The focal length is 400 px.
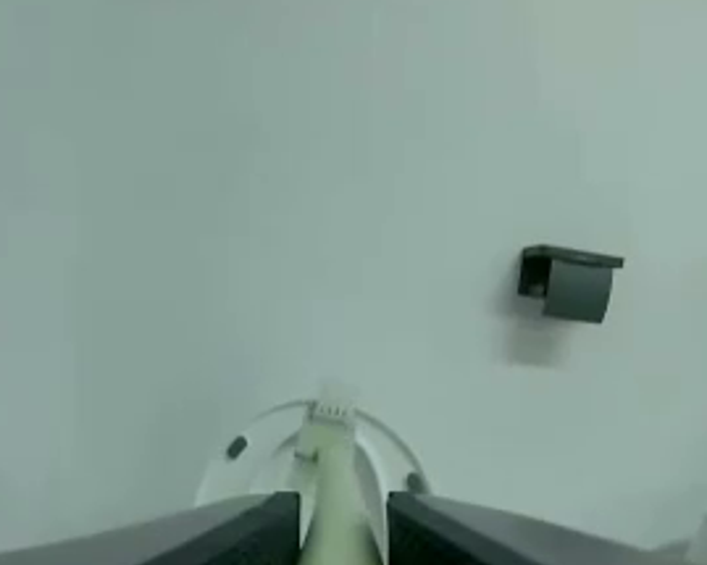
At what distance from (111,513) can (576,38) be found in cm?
156.3

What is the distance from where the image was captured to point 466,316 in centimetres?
76.4

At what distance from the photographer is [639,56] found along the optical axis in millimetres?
730

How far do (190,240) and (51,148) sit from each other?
1.368 feet

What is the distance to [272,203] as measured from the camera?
79.3cm

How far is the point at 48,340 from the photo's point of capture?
2.601 feet

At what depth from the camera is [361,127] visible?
77.9 centimetres

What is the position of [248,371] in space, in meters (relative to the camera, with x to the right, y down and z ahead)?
(-0.218, 0.186, 0.792)

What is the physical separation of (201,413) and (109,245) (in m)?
0.437

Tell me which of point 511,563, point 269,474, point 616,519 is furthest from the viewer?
point 616,519

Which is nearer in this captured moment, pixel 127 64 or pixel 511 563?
pixel 511 563

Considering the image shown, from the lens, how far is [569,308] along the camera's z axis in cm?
66.4

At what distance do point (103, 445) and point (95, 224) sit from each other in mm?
528

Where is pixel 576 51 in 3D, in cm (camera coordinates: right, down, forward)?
(49.1, -51.1, 74.2)

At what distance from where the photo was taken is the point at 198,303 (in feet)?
2.634

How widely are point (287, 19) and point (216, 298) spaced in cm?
63.5

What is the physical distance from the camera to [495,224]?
0.761m

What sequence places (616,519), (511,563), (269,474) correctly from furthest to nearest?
(616,519) > (269,474) > (511,563)

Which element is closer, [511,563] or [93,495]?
[511,563]

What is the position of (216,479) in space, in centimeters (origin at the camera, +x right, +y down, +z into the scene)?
(-18.9, 27.4, 49.6)

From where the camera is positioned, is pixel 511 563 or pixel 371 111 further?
pixel 371 111

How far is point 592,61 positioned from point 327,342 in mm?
842

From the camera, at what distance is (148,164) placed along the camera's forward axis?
0.811 m
